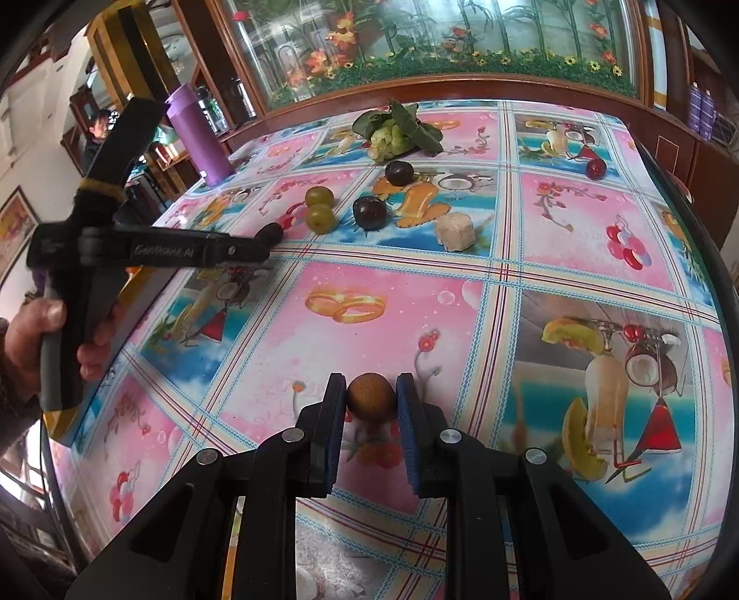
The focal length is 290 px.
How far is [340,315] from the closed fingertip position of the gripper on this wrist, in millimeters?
52

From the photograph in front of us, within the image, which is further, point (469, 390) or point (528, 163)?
point (528, 163)

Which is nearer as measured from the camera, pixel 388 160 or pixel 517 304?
pixel 517 304

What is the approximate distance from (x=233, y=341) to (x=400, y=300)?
4.50 inches

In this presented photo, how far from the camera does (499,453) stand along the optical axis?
0.069 metres

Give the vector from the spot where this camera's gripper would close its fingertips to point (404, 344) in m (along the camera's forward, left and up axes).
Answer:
(0.013, -0.018, 0.018)

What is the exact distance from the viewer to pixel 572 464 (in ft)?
0.270

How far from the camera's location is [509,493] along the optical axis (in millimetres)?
60

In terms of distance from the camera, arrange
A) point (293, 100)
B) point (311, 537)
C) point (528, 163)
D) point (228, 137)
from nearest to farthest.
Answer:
1. point (311, 537)
2. point (528, 163)
3. point (293, 100)
4. point (228, 137)

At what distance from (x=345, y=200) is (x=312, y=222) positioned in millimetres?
53

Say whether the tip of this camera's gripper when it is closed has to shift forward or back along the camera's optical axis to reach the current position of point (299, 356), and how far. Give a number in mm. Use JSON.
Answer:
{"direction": "forward", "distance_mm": 26}

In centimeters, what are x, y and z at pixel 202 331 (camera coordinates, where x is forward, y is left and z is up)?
(19.3, 12.8, -1.8)

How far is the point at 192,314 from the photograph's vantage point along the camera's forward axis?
21.2cm

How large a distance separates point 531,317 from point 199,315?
0.781 feet

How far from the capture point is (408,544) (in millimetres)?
83

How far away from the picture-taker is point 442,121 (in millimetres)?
309

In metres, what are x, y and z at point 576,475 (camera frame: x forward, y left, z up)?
(0.078, -0.087, -0.070)

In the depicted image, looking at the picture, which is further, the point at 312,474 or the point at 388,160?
the point at 388,160

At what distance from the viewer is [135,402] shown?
0.168 meters

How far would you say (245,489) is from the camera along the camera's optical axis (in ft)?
0.203

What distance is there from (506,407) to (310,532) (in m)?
0.103

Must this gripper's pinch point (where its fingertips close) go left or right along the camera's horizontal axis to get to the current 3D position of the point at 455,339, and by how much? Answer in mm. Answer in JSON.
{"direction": "right", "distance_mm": 43}

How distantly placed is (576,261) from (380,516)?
0.177 metres

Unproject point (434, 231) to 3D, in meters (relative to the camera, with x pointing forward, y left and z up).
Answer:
(0.175, -0.044, 0.050)

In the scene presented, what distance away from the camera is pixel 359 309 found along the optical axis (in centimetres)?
16.4

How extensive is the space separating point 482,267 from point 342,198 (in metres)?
0.155

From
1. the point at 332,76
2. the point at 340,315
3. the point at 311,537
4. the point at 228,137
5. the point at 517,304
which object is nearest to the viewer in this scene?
the point at 311,537
